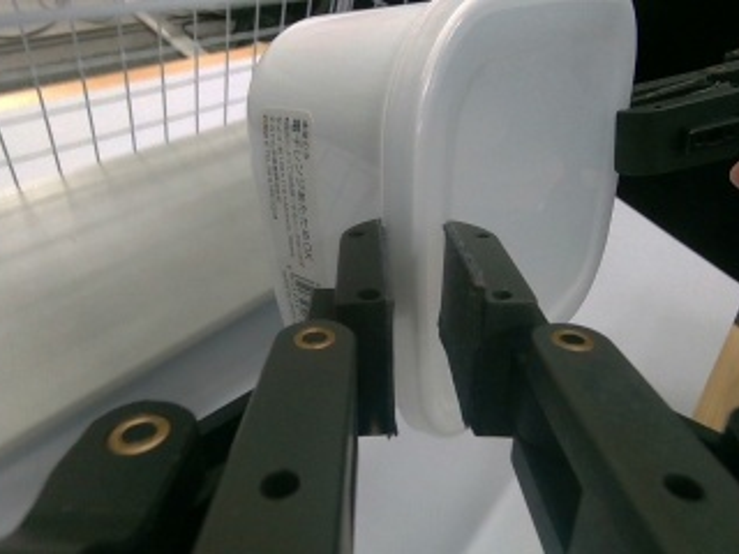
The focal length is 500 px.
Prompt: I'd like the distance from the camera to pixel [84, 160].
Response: Maybe 352 millimetres.

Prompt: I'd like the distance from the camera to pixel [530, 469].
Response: Maybe 78 millimetres.

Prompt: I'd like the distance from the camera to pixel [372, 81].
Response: Maybe 119 millimetres.

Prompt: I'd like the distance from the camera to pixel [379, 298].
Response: Maybe 83 millimetres.

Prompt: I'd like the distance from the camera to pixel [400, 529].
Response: Maybe 252 millimetres.

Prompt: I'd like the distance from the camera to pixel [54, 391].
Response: Maybe 241 millimetres.

